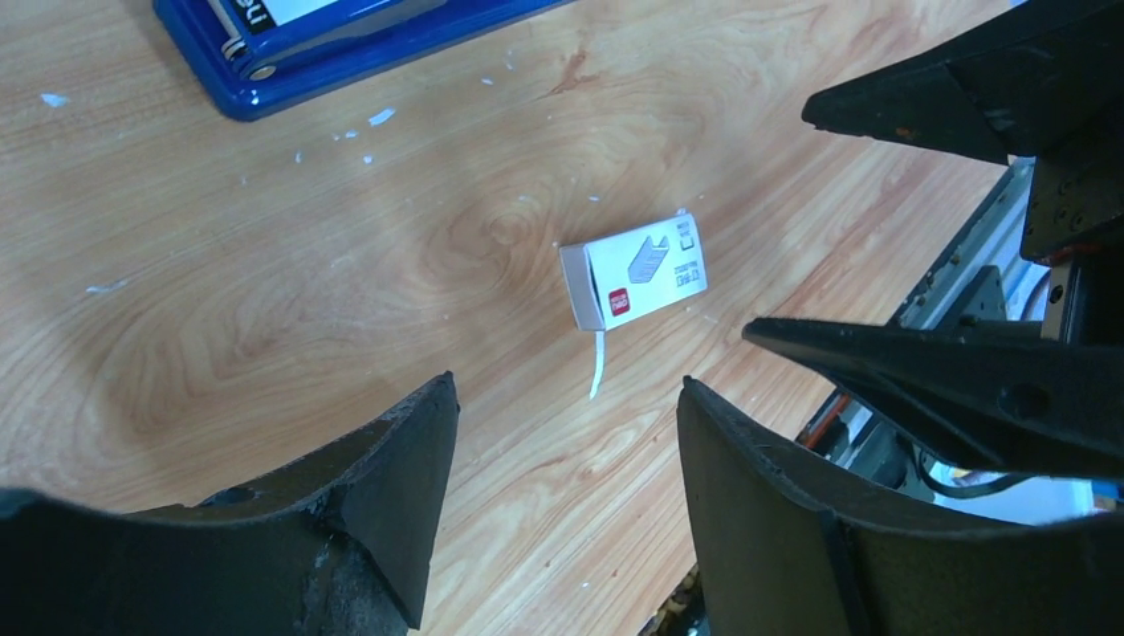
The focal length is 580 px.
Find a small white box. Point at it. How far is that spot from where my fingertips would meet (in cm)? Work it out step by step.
Where the fingertips would meet: at (566, 390), depth ≈ 14.9 cm
Small white box: at (634, 270), depth ≈ 19.9 cm
Ahead = object depth - fingertip depth = 19.9 - 14.9 = 5.0 cm
Right of the fingertips ≈ 2.3 cm
Down from the fingertips ≈ -3.6 cm
Total distance = sqrt(ahead^2 + right^2 + down^2) = sqrt(5.0^2 + 2.3^2 + (-3.6)^2) = 6.6 cm
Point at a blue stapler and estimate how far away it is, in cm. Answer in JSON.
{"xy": [275, 52], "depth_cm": 11.6}
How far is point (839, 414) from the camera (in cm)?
33.4
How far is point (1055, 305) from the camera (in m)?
0.17
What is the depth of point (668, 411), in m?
0.23
